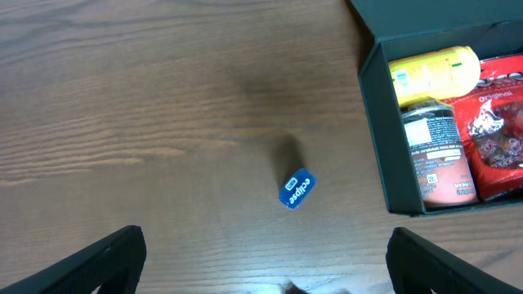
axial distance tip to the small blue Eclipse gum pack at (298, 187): 0.141 meters
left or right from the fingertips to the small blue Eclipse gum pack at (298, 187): right
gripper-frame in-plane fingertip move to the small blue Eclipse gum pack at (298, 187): right 0.034 meters / down 0.074 meters
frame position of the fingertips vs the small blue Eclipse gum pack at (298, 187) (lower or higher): lower
